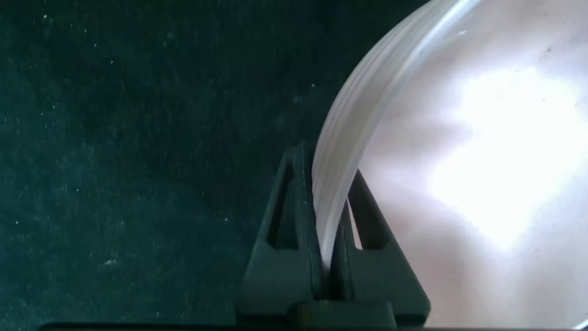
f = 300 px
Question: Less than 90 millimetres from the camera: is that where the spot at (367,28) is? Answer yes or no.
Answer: No.

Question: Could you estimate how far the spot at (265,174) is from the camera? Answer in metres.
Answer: 0.144 metres.

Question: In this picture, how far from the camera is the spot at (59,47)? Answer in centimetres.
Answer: I'd say 11.3 centimetres.

